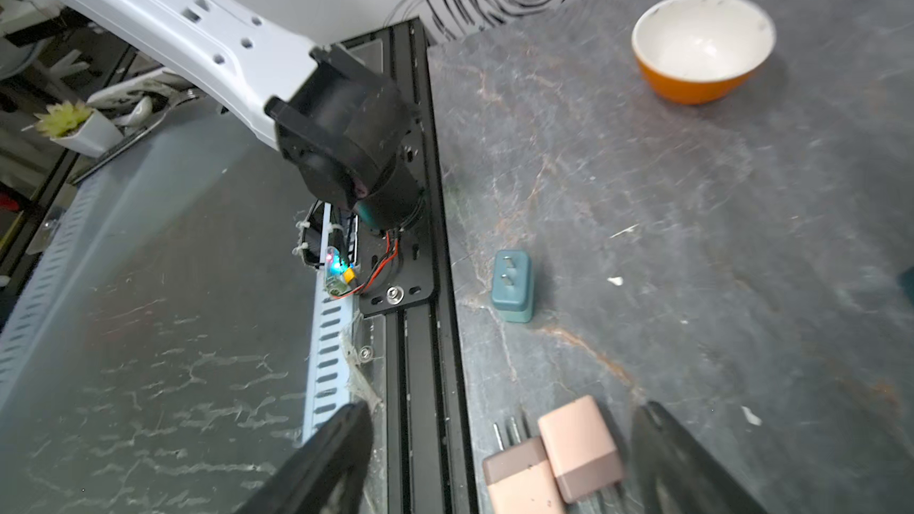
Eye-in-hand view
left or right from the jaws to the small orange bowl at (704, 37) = right
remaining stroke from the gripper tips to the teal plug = 6.2 inches
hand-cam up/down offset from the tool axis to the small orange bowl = 3.1 inches up
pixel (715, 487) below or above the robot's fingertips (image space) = below
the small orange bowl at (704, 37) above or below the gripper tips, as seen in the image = above
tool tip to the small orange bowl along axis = 13.4 inches
